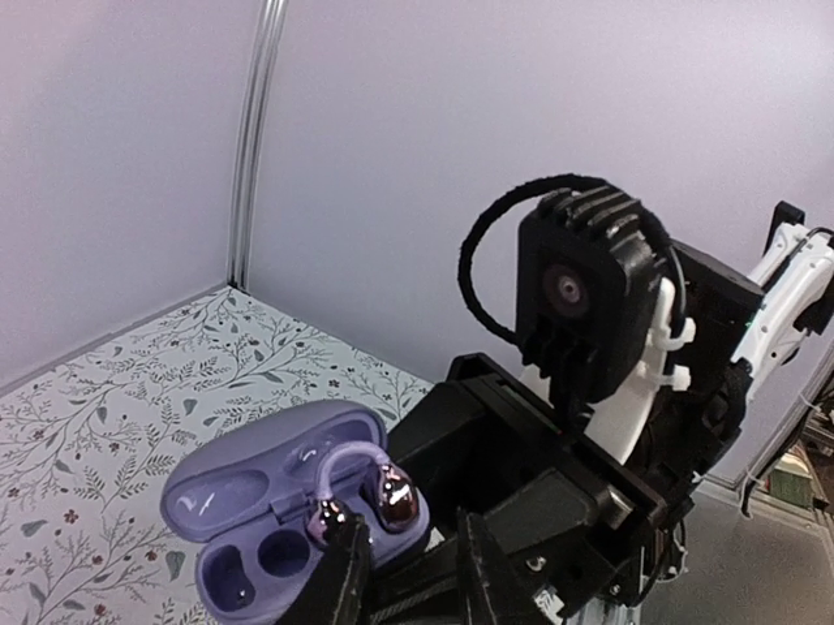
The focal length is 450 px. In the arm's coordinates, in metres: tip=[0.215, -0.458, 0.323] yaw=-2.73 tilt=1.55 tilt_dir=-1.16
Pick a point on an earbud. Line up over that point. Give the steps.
Earbud: at (388, 491)
Where the gripper would land: (406, 547)
Gap right in the picture ≈ -0.007 m
Gap up in the picture ≈ 0.009 m
Picture right, in the arm's axes = (cos(yaw), sin(yaw)) = (cos(-2.73), sin(-2.73)) = (-0.916, -0.400)
Picture up, in the arm's axes = (-sin(yaw), cos(yaw)) = (0.400, -0.916)
Move = gap right * picture right + gap up * picture up = -0.007 * (-0.916, -0.400) + 0.009 * (0.400, -0.916) = (0.010, -0.005) m
Target = tip + move = (0.215, -0.458) + (0.010, -0.005) = (0.225, -0.463) m
Length of the move = sqrt(0.010^2 + (-0.005)^2) = 0.011 m
Already lined up (within 0.02 m)? 0.011 < 0.02, so yes
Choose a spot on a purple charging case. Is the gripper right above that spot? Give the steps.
Purple charging case: at (239, 495)
Where the gripper would land: (406, 547)
Gap right in the picture ≈ -0.043 m
Gap up in the picture ≈ 0.006 m
Picture right, in the arm's axes = (cos(yaw), sin(yaw)) = (cos(-2.73), sin(-2.73)) = (-0.916, -0.400)
Picture up, in the arm's axes = (-sin(yaw), cos(yaw)) = (0.400, -0.916)
Move = gap right * picture right + gap up * picture up = -0.043 * (-0.916, -0.400) + 0.006 * (0.400, -0.916) = (0.042, 0.012) m
Target = tip + move = (0.215, -0.458) + (0.042, 0.012) = (0.257, -0.446) m
Length of the move = sqrt(0.042^2 + 0.012^2) = 0.044 m
Lined up (within 0.02 m)? 0.044 >= 0.02, so no
